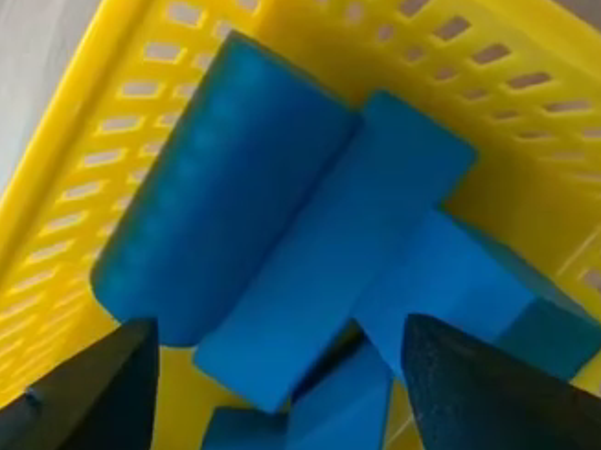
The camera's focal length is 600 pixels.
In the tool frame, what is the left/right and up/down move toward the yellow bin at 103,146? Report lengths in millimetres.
Just 33 millimetres to the left and 36 millimetres up.
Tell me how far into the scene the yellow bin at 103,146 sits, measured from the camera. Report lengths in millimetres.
The yellow bin at 103,146 sits about 103 millimetres away.
